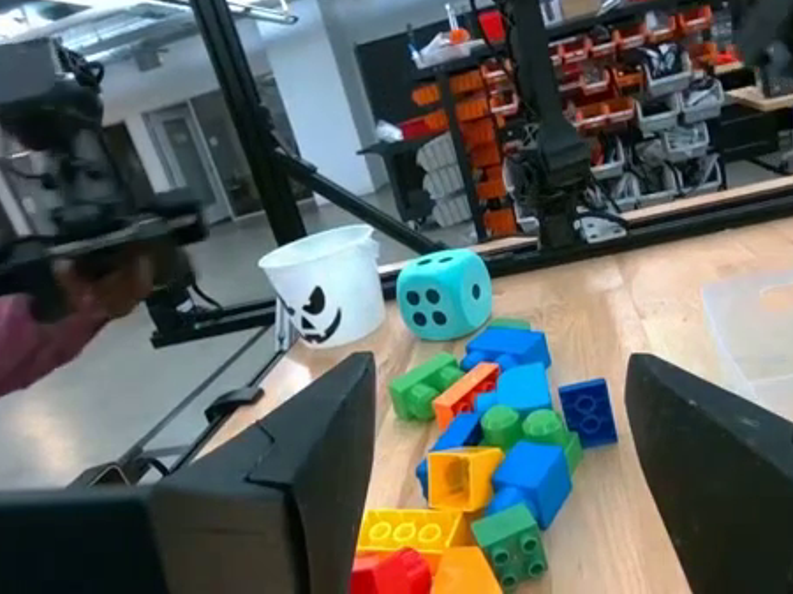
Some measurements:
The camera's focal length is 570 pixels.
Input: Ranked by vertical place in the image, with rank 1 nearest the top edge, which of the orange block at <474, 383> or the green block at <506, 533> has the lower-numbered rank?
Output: the orange block
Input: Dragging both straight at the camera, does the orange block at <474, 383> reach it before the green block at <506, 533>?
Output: no
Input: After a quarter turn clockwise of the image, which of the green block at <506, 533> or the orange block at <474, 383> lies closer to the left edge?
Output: the green block
